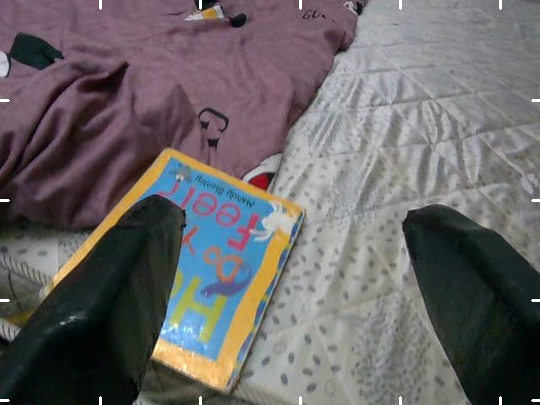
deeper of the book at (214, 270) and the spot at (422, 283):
The book at (214, 270)
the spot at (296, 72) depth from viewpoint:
53.9 cm
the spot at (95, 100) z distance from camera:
33.2 cm
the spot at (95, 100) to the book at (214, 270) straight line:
19.9 cm
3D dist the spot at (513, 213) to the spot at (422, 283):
43.0 cm
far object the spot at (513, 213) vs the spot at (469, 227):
The spot at (513, 213)
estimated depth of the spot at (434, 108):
57.8 cm
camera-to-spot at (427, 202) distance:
42.7 cm
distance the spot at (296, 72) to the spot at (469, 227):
50.5 cm
